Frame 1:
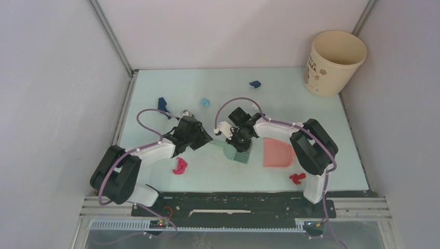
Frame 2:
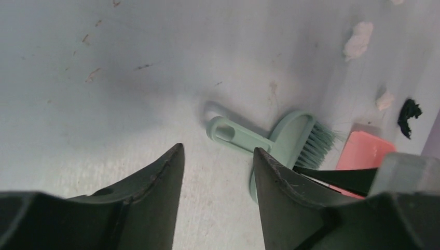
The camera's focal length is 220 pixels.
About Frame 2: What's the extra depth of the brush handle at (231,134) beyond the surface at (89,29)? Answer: 7.9 cm
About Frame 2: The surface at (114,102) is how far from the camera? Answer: 14.2 cm
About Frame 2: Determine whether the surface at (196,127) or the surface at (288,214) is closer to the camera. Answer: the surface at (288,214)
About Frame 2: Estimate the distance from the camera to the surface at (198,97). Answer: 17.5 cm
